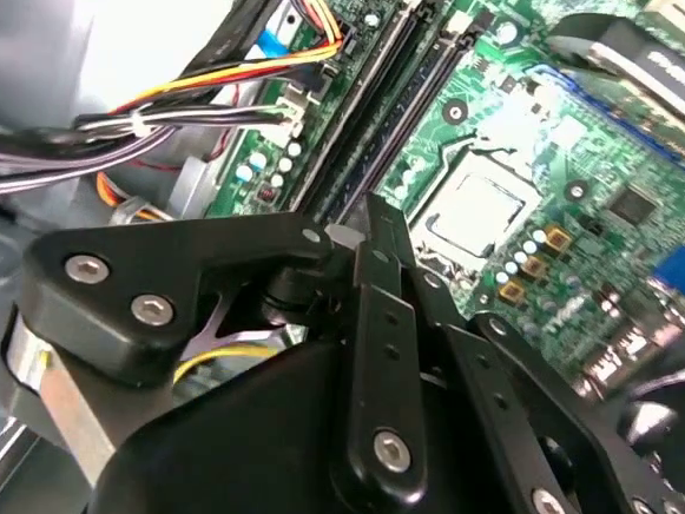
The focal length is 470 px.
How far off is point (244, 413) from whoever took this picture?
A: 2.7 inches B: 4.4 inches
A

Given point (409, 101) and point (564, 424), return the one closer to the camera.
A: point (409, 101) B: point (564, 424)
B

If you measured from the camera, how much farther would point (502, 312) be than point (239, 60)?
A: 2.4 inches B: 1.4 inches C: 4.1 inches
C

